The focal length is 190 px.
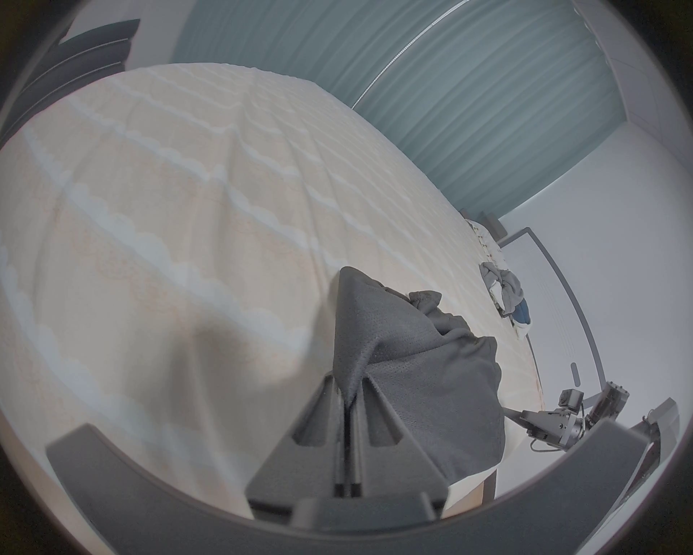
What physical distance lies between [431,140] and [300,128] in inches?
54.39

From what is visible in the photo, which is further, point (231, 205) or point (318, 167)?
point (318, 167)

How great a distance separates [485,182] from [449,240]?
1.452 meters

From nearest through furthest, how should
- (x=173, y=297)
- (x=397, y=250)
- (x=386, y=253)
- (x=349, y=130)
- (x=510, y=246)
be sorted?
(x=173, y=297) < (x=386, y=253) < (x=397, y=250) < (x=349, y=130) < (x=510, y=246)

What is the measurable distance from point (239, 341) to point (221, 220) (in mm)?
80

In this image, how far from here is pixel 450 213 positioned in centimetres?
86.6

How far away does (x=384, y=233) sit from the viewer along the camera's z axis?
250mm

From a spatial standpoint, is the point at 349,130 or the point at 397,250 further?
the point at 349,130

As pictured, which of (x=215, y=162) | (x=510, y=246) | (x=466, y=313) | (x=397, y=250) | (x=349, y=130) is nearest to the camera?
(x=215, y=162)

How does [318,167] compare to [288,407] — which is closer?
[288,407]

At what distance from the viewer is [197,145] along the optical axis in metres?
0.120

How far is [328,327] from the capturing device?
128mm

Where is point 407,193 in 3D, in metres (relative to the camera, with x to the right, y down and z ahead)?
(0.163, -0.219, 0.451)

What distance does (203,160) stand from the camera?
0.387ft

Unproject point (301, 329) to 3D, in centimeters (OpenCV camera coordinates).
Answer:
(-2.7, 3.3, 11.5)

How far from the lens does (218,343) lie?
0.080 meters

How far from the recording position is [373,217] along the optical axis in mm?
249

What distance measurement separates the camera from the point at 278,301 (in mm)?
113

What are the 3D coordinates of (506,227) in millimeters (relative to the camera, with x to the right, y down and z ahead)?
(1571, -485, 1444)

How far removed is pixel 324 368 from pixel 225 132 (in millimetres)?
245

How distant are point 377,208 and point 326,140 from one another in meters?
0.176

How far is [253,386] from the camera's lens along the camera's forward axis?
0.081 meters

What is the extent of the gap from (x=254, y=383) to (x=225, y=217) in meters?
0.106
